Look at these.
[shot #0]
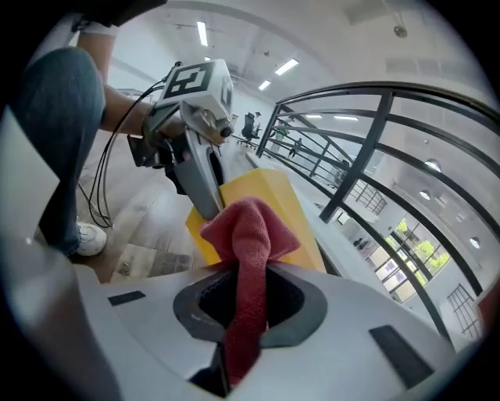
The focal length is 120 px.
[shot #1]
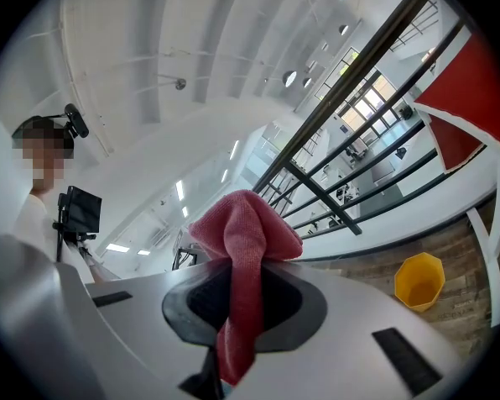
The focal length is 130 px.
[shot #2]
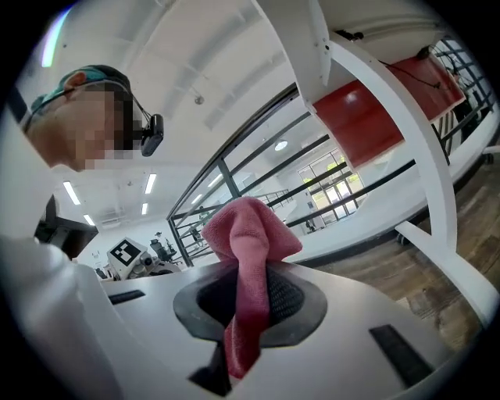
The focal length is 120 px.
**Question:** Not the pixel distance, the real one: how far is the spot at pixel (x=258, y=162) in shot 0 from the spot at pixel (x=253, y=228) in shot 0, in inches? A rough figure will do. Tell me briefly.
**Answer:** Around 57 inches, point to point.

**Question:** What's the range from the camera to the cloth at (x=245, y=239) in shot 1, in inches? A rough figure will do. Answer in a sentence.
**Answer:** I'd estimate 4 inches.

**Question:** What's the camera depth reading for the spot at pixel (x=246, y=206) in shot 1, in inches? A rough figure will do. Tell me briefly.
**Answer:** 4 inches from the camera.

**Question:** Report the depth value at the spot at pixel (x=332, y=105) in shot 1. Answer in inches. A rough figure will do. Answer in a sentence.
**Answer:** It's roughly 18 inches from the lens.

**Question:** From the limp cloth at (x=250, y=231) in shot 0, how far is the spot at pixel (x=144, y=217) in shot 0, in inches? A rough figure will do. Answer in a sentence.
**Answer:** It comes to 17 inches.

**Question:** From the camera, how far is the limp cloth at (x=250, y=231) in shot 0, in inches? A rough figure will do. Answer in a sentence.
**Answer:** The limp cloth at (x=250, y=231) in shot 0 sits about 4 inches away.

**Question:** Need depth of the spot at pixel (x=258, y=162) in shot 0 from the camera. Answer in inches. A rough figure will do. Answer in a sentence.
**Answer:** I'd estimate 57 inches.

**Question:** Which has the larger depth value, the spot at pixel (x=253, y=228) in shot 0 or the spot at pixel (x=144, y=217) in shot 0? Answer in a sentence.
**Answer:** The spot at pixel (x=144, y=217) in shot 0, it's more distant.

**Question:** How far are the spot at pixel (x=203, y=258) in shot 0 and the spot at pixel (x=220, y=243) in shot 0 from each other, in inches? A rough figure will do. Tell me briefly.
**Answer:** ~11 inches

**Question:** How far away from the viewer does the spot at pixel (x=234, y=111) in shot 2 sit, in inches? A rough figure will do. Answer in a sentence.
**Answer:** The depth is 130 inches.

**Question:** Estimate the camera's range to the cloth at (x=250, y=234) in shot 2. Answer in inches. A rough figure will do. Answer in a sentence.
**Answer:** Its depth is about 4 inches.

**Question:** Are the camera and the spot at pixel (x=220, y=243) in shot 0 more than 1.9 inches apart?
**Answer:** Yes.

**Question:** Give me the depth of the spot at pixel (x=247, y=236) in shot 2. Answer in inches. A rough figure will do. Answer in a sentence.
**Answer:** The camera is 4 inches from the spot at pixel (x=247, y=236) in shot 2.

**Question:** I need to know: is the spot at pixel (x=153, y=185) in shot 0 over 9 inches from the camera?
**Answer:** Yes.

